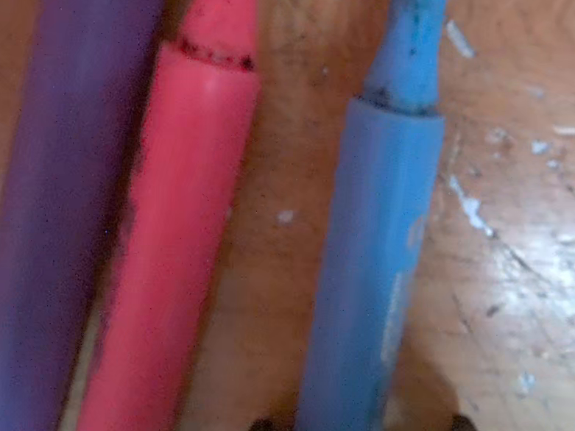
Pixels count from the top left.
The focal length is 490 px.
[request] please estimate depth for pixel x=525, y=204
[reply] 8.2 centimeters, roughly.
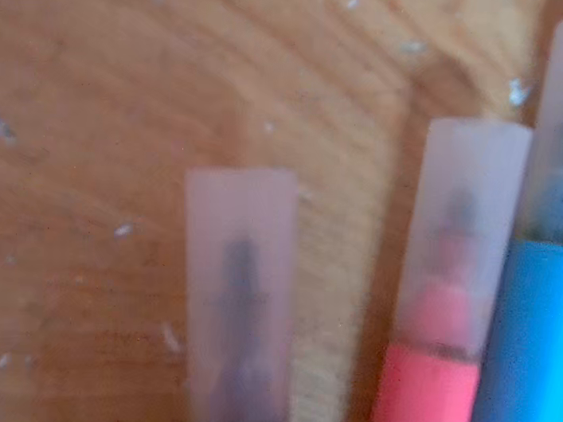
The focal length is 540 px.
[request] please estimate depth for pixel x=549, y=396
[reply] 9.6 centimeters, roughly.
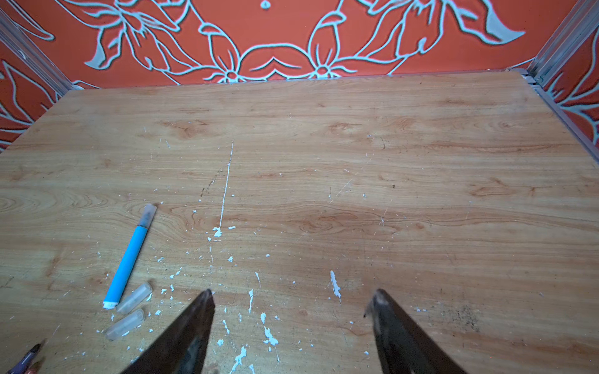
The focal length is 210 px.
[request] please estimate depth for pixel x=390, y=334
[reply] 7.7 centimeters, roughly.
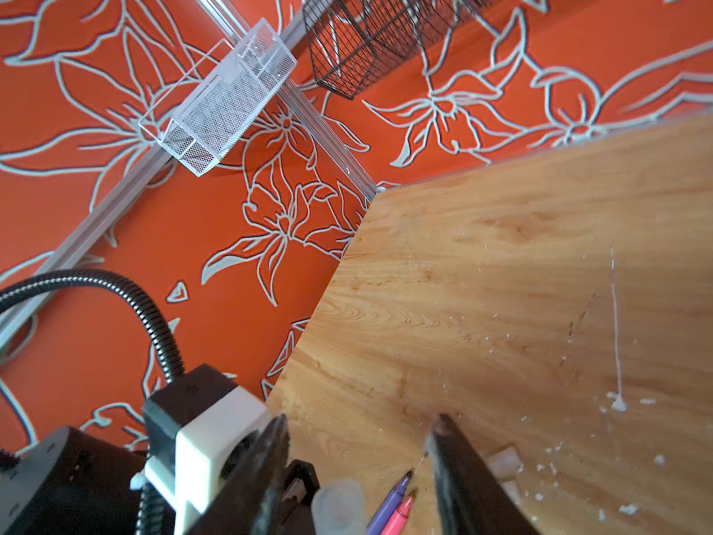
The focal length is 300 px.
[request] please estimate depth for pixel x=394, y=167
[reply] 76.3 centimeters, roughly.
